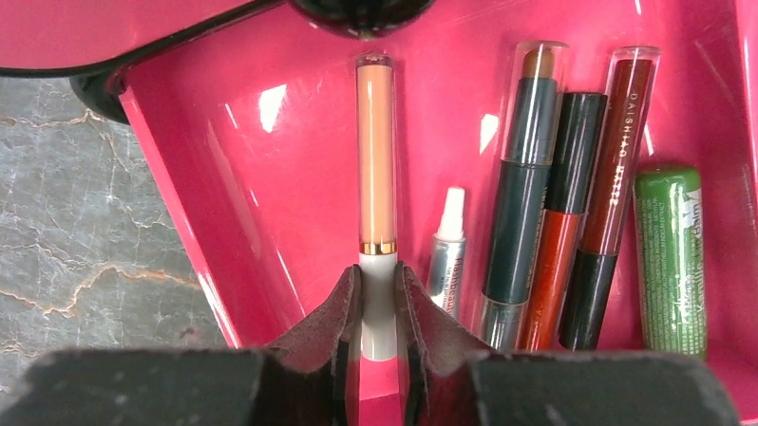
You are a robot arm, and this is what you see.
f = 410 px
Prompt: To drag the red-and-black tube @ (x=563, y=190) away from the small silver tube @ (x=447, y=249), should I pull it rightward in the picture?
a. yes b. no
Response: a.

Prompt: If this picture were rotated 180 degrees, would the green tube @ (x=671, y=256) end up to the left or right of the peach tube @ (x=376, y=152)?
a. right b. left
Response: b.

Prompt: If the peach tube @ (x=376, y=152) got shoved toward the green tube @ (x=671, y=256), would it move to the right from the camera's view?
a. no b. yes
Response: b.

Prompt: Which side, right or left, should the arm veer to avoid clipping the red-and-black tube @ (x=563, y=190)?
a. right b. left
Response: b.

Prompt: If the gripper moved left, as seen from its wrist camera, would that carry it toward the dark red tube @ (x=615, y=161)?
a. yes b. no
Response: b.

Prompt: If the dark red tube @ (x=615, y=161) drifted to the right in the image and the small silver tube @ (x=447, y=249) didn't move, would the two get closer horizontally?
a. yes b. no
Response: b.

